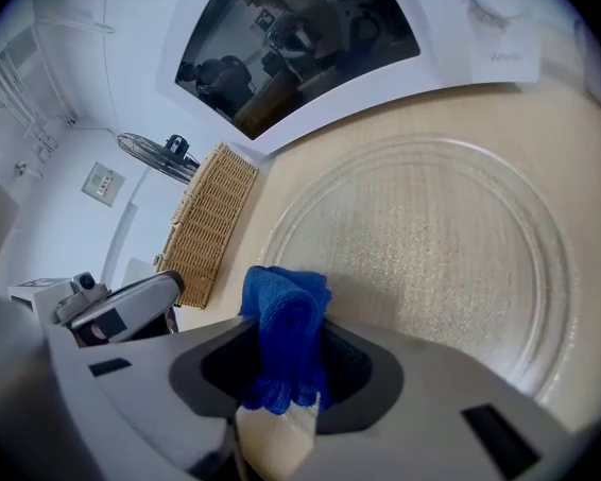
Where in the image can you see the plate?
[434,247]

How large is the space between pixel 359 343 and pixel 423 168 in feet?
0.431

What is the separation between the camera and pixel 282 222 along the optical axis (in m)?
0.186

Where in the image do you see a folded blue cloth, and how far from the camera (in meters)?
(286, 322), 0.082 meters

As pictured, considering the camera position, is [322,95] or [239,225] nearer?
[322,95]

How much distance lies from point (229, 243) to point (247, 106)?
0.226m

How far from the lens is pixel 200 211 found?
0.236 metres

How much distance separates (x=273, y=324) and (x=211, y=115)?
0.317 metres

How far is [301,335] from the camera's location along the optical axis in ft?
0.270

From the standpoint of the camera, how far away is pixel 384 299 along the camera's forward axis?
93 millimetres

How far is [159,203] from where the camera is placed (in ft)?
5.845

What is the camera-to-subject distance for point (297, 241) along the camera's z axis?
16.1 centimetres

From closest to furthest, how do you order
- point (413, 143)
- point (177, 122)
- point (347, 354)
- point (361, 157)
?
point (347, 354) → point (413, 143) → point (361, 157) → point (177, 122)

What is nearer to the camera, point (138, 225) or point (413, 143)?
point (413, 143)

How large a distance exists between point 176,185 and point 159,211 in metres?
0.460

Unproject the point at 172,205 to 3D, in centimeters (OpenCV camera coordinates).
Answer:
(-183.9, -51.3, 189.5)

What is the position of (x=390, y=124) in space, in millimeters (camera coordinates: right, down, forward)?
(100, -125, 143)

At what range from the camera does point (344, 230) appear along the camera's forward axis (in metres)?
0.132

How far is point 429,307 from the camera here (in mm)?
75
